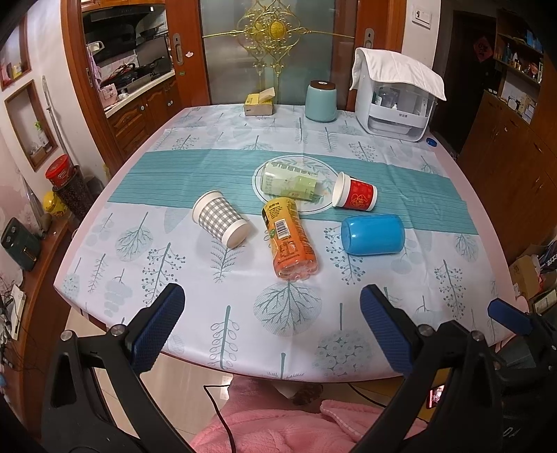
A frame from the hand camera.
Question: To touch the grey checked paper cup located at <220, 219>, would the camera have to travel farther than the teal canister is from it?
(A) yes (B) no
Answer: B

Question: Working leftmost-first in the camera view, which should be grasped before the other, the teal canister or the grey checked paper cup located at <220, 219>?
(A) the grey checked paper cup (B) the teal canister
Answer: A

